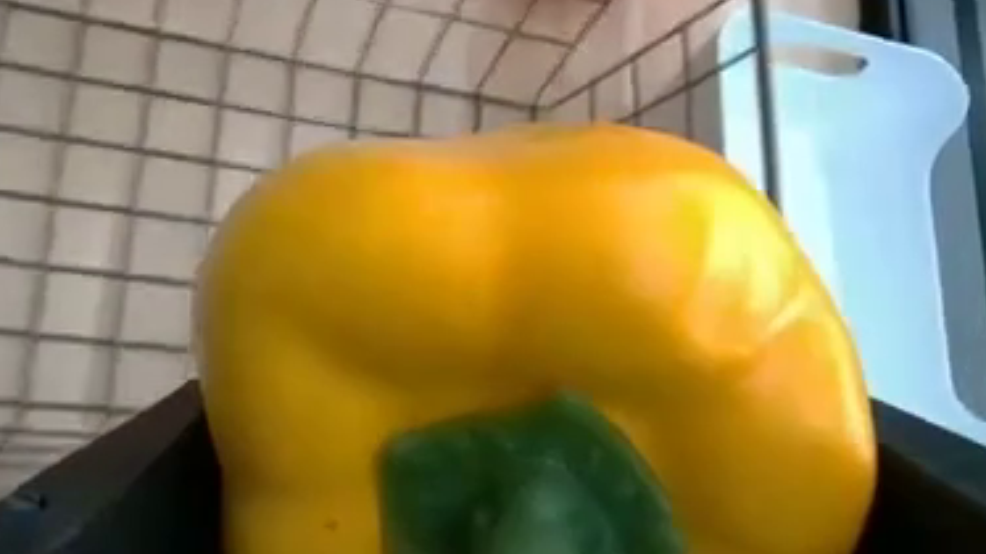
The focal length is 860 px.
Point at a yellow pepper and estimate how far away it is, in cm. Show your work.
Pixel: (533, 386)
Edges: (220, 456), (871, 433)
Span in pixels = √((871 − 220)² + (456 − 433)²) = 651 px
True span ≈ 6.4 cm
Distance from the camera = focal length × true span / span in pixels = 860 × 6.4 / 651 = 8.5 cm
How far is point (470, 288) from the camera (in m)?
0.079
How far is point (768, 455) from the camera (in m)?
0.080
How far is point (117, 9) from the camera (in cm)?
34.1
